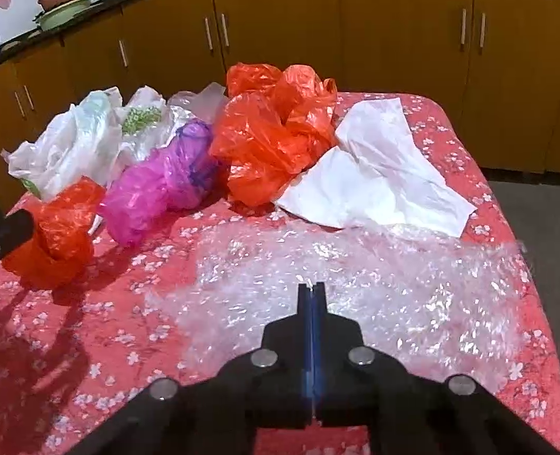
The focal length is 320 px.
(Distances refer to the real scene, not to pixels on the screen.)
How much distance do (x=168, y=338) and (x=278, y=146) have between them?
14.6 cm

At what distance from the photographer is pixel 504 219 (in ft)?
0.649

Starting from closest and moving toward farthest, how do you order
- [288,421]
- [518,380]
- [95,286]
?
[288,421] < [518,380] < [95,286]

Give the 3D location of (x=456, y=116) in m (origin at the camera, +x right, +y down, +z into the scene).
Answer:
(0.545, -0.345, 0.848)

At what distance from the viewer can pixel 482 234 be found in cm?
18.8

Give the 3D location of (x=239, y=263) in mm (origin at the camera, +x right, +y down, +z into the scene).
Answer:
(-26, 23, 204)

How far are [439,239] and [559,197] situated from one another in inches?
45.37

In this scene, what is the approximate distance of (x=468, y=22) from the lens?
64.2 centimetres

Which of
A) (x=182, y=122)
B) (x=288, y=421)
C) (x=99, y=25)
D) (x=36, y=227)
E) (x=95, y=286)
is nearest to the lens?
(x=288, y=421)

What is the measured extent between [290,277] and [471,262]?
0.352 feet

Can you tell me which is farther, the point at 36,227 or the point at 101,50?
the point at 101,50

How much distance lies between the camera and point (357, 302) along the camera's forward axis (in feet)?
0.524

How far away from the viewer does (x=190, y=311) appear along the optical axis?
18.1 centimetres

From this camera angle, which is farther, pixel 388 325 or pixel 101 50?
pixel 101 50

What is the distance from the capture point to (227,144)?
214 mm

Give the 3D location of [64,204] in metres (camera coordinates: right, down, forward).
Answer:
(-0.144, -0.013, 0.179)

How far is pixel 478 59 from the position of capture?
70.3 cm

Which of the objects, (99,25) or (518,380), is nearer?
(518,380)

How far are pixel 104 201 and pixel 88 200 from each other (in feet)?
0.037

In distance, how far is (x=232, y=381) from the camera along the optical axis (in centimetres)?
7.1

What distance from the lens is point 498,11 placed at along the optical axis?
0.582m

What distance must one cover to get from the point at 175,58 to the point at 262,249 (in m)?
1.001

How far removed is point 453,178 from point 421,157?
0.059m
